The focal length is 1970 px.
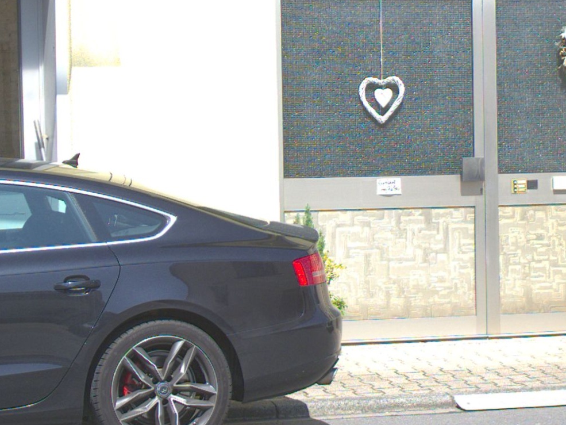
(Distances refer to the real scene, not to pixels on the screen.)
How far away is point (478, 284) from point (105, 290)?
4448mm

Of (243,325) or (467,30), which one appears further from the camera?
(467,30)

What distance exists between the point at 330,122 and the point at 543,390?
226 cm

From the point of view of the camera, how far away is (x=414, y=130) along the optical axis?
12.5 meters

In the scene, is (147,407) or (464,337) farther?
(464,337)

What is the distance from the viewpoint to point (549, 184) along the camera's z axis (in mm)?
12834

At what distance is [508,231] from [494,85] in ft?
3.08

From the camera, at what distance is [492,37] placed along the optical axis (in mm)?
12709

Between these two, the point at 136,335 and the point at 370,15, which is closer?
the point at 136,335

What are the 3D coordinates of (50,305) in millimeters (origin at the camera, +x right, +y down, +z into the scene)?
(-1035, 410, 8741)

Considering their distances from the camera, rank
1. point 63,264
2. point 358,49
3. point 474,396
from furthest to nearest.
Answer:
1. point 358,49
2. point 474,396
3. point 63,264

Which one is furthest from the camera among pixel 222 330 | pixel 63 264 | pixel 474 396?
pixel 474 396

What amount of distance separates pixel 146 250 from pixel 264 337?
705 mm

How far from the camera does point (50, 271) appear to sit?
8779 millimetres

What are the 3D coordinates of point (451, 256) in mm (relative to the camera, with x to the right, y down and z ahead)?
(1082, 281, 12664)

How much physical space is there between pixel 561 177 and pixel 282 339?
4236mm

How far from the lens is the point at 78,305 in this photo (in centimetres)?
875

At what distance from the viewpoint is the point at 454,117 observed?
12.6 m

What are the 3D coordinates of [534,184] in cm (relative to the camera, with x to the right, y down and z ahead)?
(162, -18, 1278)

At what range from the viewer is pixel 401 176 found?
12552mm

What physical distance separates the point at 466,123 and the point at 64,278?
4.60 meters

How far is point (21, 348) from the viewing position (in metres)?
8.75

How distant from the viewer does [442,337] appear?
1264 cm
